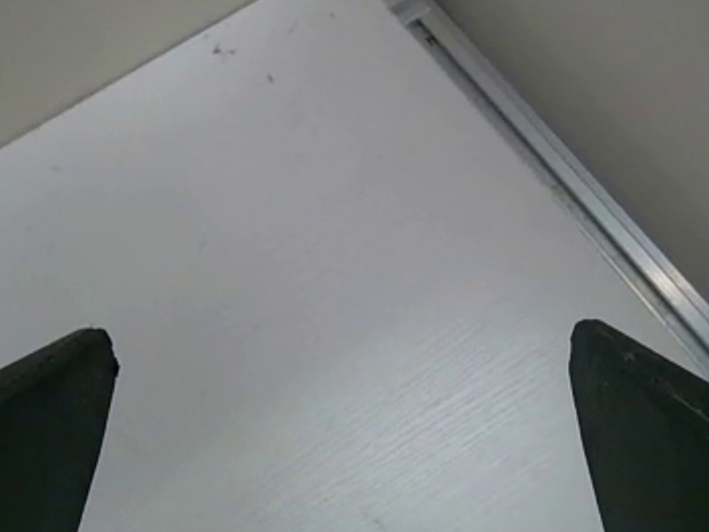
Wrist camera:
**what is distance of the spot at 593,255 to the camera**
Approximately 44.8 centimeters.

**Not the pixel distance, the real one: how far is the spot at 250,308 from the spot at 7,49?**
That's roughly 20.6 centimeters.

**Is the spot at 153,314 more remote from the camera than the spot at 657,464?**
yes

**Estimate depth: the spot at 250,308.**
Looks like 45.8 centimeters.

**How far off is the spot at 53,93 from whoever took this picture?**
About 50.4 centimeters from the camera.

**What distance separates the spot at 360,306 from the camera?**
The spot at 360,306 sits about 45.2 centimeters away.

